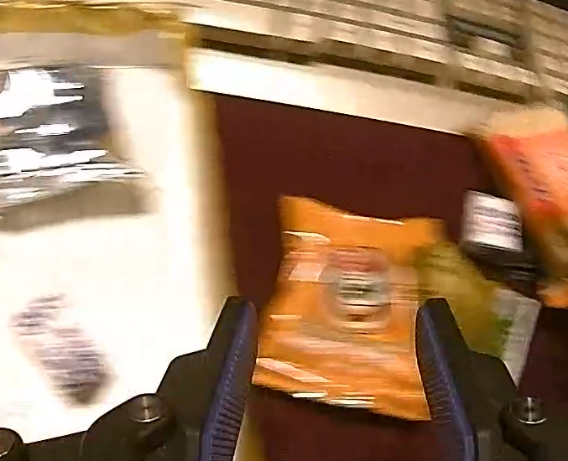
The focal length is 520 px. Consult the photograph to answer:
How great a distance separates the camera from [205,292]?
0.199 m

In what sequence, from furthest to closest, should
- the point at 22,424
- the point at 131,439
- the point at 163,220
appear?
the point at 163,220, the point at 22,424, the point at 131,439

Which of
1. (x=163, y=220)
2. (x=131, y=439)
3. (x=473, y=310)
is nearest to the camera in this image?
(x=131, y=439)

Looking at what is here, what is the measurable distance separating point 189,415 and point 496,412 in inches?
2.02

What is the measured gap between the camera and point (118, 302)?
192mm

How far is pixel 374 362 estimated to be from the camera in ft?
0.588

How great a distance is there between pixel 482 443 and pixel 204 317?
0.448ft

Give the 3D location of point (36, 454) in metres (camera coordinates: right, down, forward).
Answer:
(-0.041, 0.037, 0.072)

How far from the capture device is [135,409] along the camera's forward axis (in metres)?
0.082

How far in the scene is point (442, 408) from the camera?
0.089 meters

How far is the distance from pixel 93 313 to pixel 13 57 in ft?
0.478

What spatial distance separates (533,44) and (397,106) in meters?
0.121

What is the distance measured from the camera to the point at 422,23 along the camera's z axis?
0.939ft

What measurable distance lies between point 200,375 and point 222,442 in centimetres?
1.5

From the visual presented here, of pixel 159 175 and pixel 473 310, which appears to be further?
pixel 159 175

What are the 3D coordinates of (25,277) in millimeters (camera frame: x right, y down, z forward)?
(-104, 21, 189)

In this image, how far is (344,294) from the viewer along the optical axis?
193 mm

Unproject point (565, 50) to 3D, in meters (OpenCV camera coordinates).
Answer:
(0.196, -0.123, 0.305)

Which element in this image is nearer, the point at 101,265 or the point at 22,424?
the point at 22,424

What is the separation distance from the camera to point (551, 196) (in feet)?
0.713

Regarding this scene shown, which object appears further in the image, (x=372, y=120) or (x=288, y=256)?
(x=372, y=120)

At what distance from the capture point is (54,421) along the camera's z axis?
162 mm

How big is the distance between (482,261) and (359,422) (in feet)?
0.327
